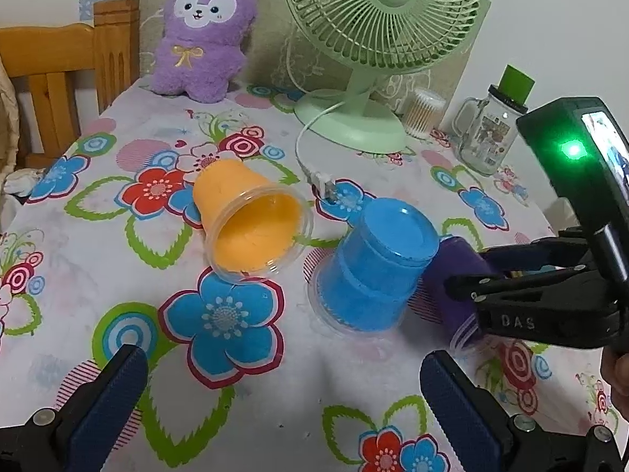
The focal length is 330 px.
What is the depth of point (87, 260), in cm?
22.7
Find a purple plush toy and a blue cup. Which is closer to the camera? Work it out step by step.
Purple plush toy: at (211, 12), depth ≈ 35.3 cm
Blue cup: at (365, 286), depth ≈ 20.0 cm
Comparison: 20.0 < 35.3
Closer: blue cup
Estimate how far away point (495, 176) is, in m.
0.482
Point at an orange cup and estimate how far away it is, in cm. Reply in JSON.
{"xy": [252, 218], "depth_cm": 27.7}
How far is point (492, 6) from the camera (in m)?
0.362
